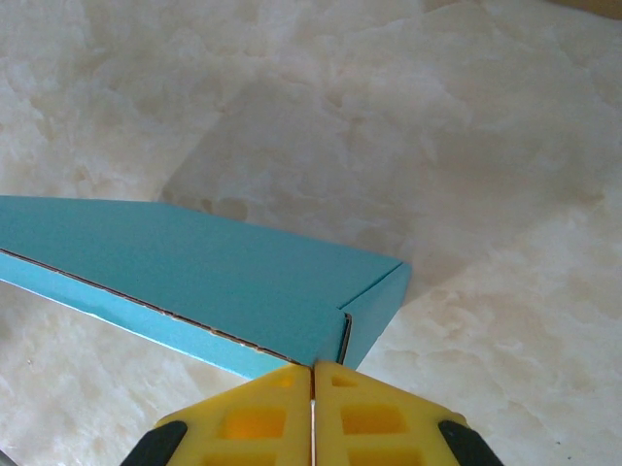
From where the picture was taken, the box at (215, 271) is about five inches away.
Of the spot at pixel (443, 246) and the spot at pixel (89, 305), the one in front from the camera's view is the spot at pixel (89, 305).
The camera is separated from the spot at pixel (407, 49) by nine inches.
Taking depth into account, the box at (215, 271) and the spot at pixel (54, 158) are twelve inches apart.
